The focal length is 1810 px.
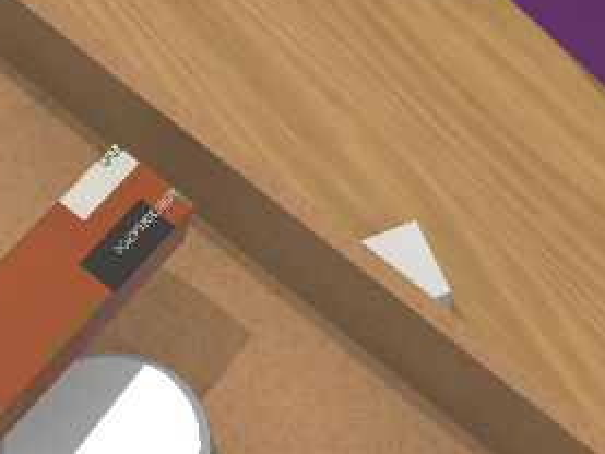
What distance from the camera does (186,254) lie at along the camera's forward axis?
789mm

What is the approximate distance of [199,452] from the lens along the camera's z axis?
708mm

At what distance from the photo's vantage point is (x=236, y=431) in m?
0.750

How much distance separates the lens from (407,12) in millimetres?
851

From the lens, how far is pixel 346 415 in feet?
2.466
